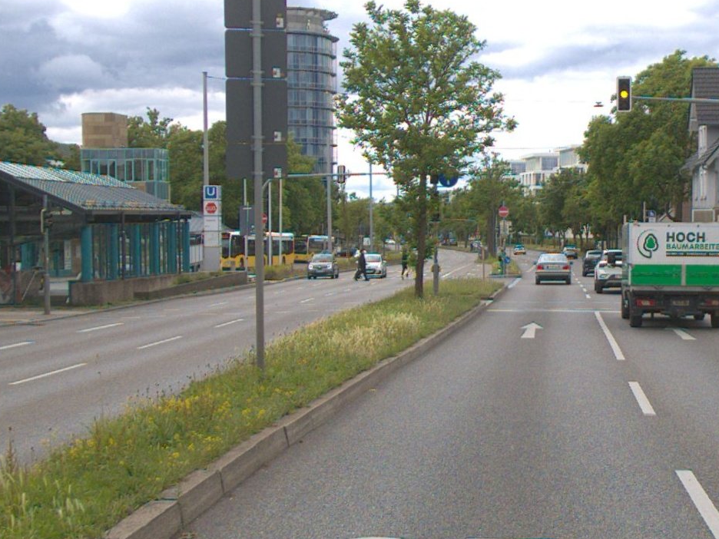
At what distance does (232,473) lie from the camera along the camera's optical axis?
8026 mm

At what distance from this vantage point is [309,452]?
9682mm

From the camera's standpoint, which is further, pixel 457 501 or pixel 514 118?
pixel 514 118

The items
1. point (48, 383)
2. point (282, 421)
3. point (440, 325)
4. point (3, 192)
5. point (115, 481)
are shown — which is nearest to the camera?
point (115, 481)

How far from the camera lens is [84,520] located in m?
6.14

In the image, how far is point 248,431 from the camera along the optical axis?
9.18 m

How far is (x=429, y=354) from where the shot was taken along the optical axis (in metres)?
18.6

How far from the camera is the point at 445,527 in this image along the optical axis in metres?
6.97

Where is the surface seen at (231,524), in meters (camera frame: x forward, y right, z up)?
(7.13, -0.71, -1.36)

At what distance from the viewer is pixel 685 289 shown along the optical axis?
2394cm

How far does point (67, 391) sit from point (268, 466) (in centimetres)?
736

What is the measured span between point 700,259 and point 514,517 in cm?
1767

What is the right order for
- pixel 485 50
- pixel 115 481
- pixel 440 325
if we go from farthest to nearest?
pixel 485 50 > pixel 440 325 > pixel 115 481

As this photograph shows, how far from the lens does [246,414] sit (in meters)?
9.78

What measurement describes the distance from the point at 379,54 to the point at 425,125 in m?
1.98

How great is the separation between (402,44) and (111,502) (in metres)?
24.3

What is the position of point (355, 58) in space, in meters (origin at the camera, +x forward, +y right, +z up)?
(30.90, -0.09, 4.97)

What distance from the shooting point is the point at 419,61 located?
3078cm

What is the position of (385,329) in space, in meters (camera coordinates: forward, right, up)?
(18.62, 0.39, -0.86)

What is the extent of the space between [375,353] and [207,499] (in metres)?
8.83

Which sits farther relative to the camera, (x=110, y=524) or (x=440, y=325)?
(x=440, y=325)

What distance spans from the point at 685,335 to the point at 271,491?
16.1m

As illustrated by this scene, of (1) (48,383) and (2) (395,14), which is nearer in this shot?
(1) (48,383)
